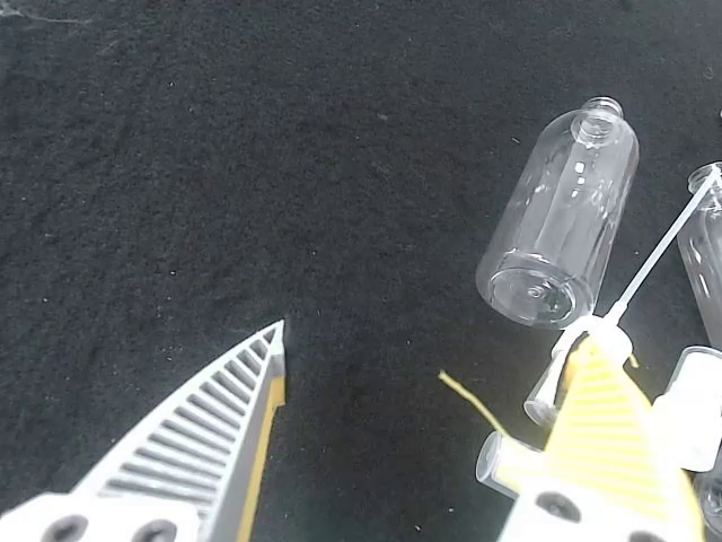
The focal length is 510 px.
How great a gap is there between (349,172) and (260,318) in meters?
0.078

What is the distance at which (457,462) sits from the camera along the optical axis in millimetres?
171

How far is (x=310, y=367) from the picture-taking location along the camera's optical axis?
17.8 centimetres

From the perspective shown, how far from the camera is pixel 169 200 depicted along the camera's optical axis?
200 mm

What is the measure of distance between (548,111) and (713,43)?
165 mm

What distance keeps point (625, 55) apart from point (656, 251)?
140 millimetres

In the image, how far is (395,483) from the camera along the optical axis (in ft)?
0.539

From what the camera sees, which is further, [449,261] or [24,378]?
[449,261]

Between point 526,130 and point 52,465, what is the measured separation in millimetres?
239

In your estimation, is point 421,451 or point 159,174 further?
point 159,174

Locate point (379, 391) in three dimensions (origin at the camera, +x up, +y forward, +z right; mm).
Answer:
(-43, 178, 11)

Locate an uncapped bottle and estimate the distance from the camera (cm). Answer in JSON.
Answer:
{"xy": [562, 215], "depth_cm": 18.5}

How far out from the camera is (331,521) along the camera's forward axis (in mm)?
156

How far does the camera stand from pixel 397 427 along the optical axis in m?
0.173

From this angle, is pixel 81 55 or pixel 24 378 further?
pixel 81 55

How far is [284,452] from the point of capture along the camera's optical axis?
0.163 m

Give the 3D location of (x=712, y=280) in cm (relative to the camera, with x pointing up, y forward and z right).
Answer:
(-0.6, 21.6, 15.3)

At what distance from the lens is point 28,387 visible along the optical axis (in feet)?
0.526
